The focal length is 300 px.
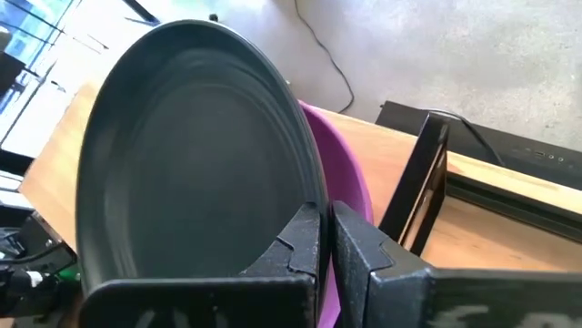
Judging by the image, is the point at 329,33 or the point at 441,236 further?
the point at 329,33

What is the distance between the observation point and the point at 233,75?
5.51 inches

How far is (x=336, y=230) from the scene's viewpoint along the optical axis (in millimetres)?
87

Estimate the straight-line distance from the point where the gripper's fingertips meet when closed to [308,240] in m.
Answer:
0.037

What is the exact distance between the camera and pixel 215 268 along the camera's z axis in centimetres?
15.0

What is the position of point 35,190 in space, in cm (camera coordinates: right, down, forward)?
(-28.9, 2.9, 32.4)

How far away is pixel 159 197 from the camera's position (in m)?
0.169

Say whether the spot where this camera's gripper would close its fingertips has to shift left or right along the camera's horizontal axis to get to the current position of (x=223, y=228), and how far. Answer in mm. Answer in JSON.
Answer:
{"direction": "left", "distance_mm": 47}

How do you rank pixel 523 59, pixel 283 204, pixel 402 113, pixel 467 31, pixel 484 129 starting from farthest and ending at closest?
pixel 467 31
pixel 523 59
pixel 402 113
pixel 484 129
pixel 283 204

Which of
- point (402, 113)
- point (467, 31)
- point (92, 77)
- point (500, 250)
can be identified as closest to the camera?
point (500, 250)

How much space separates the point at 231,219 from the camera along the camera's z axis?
0.478 feet

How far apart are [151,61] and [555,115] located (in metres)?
1.290

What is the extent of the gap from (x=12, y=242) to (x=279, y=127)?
2.060ft

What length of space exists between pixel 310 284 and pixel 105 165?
0.192 meters

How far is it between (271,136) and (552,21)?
146.7 centimetres

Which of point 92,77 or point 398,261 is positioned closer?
point 398,261

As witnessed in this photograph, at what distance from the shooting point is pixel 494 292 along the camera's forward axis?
0.035 meters

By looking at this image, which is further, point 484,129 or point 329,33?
point 329,33

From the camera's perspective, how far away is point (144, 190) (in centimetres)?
17.5

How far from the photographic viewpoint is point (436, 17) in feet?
4.224

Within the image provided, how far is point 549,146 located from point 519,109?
23.48 inches

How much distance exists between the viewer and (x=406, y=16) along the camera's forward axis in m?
1.346

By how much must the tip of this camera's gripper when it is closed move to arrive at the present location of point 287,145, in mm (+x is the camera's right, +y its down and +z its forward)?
(-14, -27, 16)

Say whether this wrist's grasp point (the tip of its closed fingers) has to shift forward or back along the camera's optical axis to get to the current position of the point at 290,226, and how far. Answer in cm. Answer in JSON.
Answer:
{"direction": "back", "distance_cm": 2.7}

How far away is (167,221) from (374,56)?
1.362 metres

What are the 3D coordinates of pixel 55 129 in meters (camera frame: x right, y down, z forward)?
(-0.288, -0.042, 0.349)

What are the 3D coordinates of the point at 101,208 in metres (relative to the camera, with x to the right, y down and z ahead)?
(-0.121, 0.027, 0.182)
